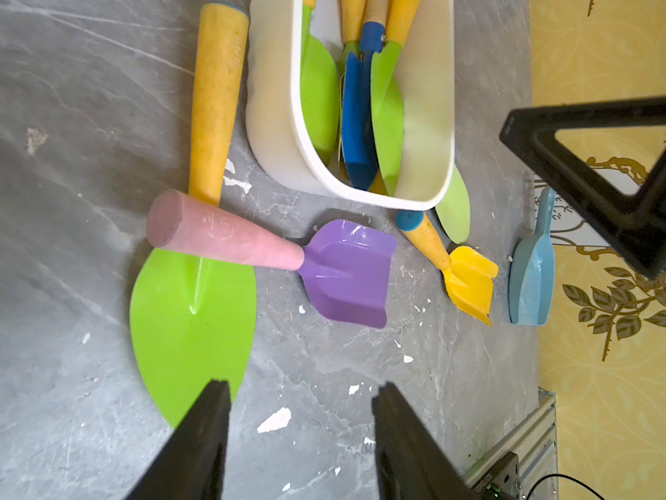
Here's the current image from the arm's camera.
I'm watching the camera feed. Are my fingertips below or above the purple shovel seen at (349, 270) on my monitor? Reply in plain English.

The fingertips appear below the purple shovel seen at (349, 270) in the picture.

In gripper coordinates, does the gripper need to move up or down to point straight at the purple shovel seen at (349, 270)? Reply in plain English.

In the gripper's own frame, pointing straight at the purple shovel seen at (349, 270) requires the gripper to move down.

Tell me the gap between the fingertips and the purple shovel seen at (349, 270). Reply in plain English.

The Euclidean distance from the gripper fingertips to the purple shovel is 7.3in.

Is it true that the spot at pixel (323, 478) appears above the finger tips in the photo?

No.

